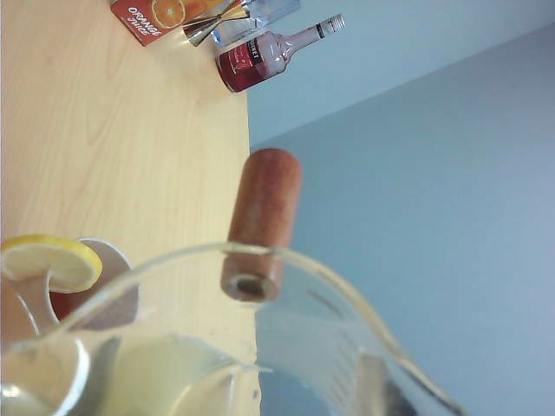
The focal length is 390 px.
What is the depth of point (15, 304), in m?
0.25
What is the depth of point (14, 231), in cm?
32.4
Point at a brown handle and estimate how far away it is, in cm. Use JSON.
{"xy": [266, 201], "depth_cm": 10.3}
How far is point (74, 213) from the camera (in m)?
0.39
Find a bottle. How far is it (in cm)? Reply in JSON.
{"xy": [261, 58], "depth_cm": 81.6}
